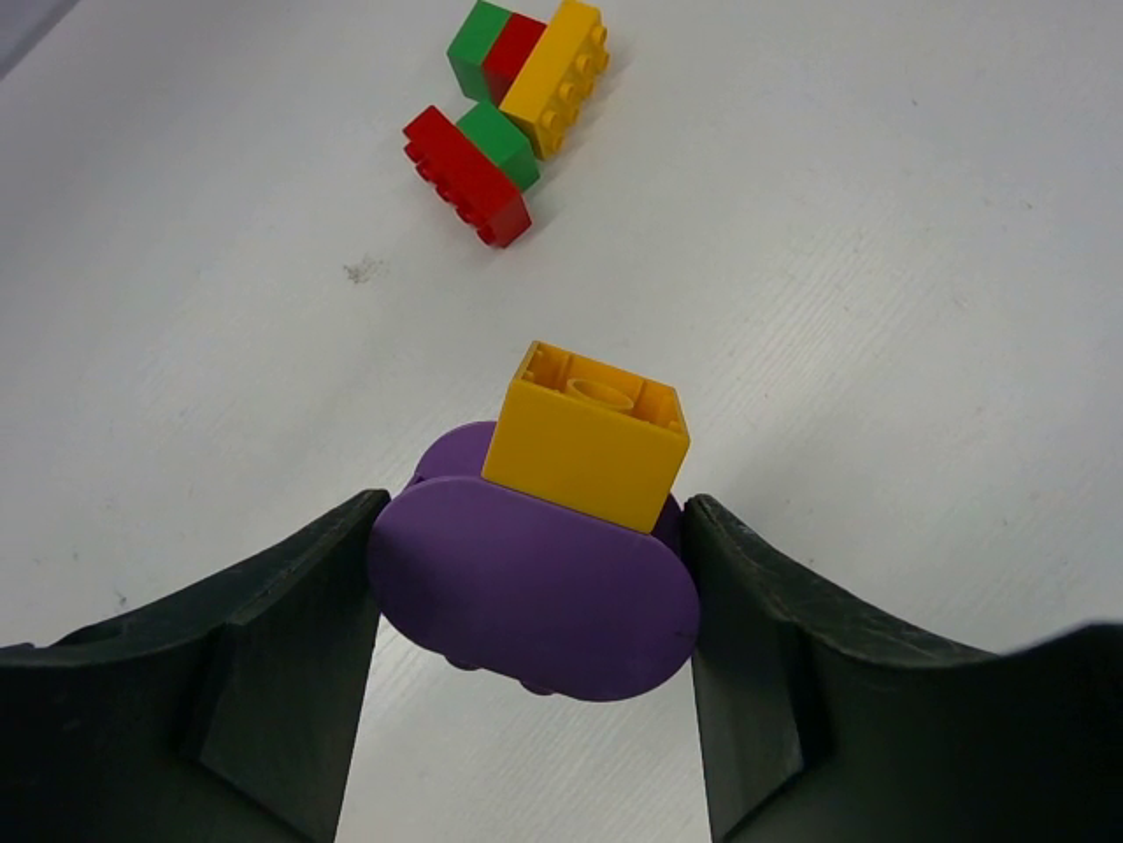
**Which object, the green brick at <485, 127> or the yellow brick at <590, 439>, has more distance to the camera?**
The green brick

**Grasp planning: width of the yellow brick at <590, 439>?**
Approximately 30mm

